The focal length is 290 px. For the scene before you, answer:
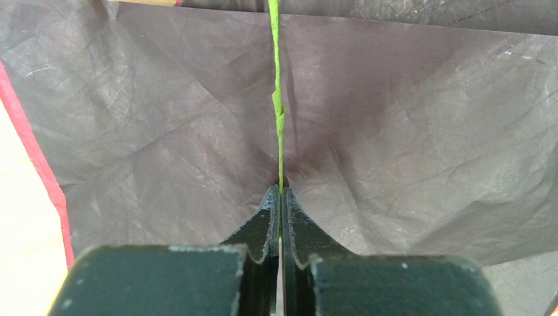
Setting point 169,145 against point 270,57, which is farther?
point 169,145

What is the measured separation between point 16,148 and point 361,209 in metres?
0.18

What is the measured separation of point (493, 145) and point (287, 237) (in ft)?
0.31

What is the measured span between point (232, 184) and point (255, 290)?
108mm

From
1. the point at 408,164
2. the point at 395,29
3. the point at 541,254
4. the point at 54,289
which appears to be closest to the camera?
the point at 395,29

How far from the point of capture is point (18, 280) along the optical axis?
0.17 metres

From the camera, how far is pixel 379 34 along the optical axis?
10.4cm

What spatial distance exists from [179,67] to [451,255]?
0.550ft

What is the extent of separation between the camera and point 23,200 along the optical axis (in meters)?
0.16

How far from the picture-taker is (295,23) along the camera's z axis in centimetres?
10.8

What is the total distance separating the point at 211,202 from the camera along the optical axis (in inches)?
6.10

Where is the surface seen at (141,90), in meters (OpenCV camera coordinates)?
(-0.065, -0.032, 0.128)

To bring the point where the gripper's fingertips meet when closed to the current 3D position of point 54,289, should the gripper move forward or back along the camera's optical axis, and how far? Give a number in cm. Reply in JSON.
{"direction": "forward", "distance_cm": 2.9}

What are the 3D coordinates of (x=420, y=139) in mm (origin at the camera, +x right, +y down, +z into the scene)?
(58, -9, 120)

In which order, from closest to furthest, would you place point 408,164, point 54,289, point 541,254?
point 408,164
point 541,254
point 54,289

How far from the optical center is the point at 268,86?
122 mm

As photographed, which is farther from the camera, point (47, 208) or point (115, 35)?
point (47, 208)

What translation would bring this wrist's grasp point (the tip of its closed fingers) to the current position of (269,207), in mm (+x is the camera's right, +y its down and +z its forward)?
(-4, 1, -37)

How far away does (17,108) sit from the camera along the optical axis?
138mm

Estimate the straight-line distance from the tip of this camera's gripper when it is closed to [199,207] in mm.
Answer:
47

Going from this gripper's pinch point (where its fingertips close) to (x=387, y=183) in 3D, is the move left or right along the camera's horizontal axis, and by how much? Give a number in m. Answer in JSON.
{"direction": "right", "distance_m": 0.051}

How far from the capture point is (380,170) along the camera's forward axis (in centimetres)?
13.2

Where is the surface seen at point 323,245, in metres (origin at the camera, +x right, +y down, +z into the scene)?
(0.011, 0.023, 0.077)

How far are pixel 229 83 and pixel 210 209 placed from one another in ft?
0.23

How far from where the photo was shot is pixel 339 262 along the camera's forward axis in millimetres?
33

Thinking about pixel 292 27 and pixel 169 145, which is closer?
pixel 292 27

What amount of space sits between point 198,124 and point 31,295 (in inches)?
6.50
